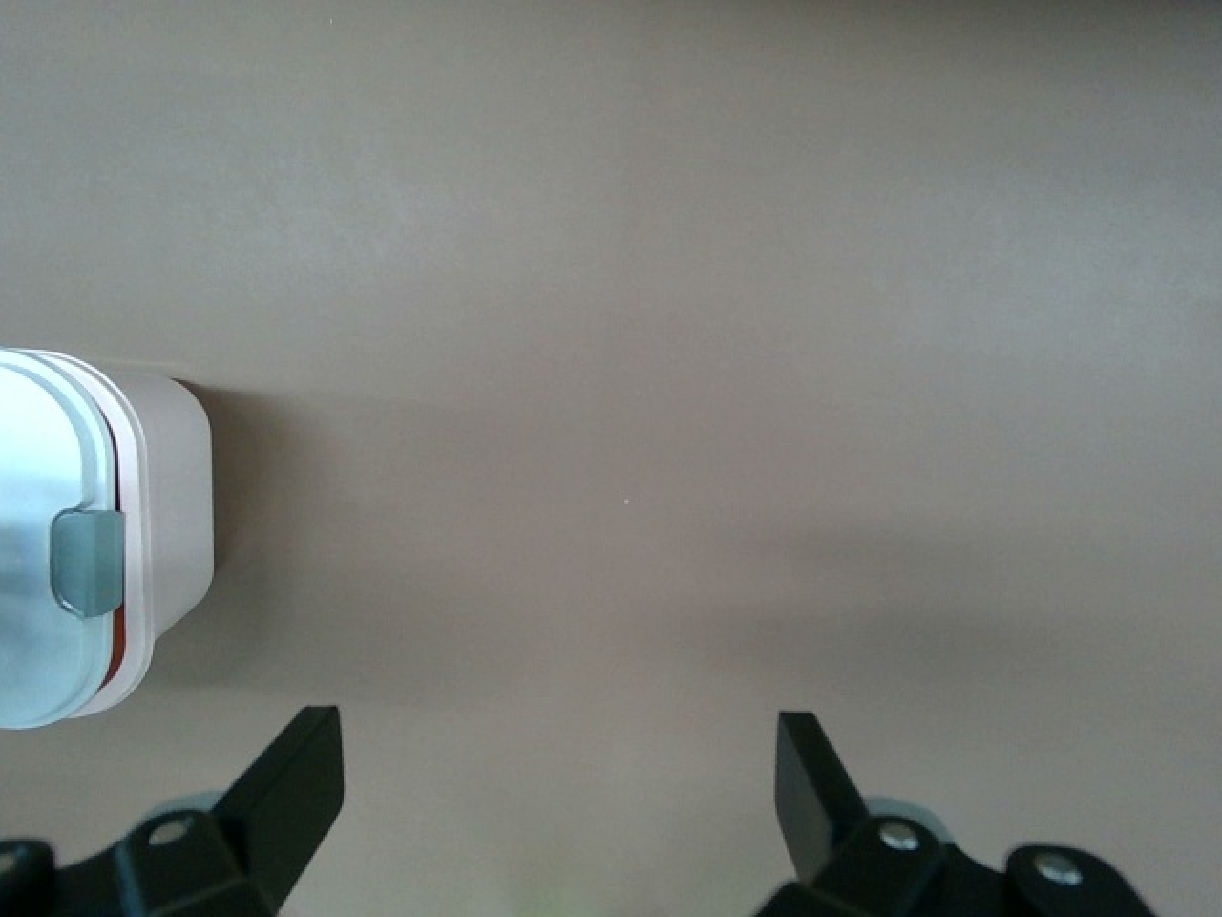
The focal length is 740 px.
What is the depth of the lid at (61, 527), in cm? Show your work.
Real size ≈ 21.1 cm
Endpoints: (61, 373), (61, 717)
Size in the image = 717 - 373 = 344 px
Distance from the camera = focal length * real size / size in the image = 740 * 21.1 / 344 = 45.4 cm
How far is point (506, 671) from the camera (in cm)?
61.9
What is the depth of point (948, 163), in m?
0.56
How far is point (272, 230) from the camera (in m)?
0.56
